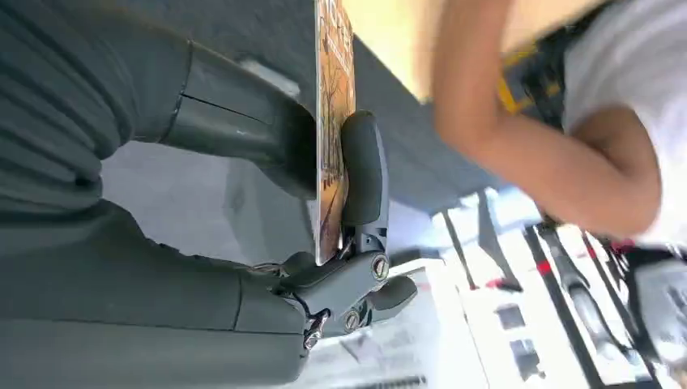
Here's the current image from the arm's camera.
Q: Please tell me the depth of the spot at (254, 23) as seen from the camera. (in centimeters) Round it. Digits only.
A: 118
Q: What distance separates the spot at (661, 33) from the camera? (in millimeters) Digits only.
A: 501
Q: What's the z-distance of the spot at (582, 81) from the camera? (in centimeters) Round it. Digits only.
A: 60
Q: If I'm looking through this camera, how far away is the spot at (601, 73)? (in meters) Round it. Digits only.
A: 0.56
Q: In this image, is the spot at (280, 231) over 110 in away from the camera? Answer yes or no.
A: No
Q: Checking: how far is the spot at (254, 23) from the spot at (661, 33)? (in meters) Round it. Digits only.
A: 1.07
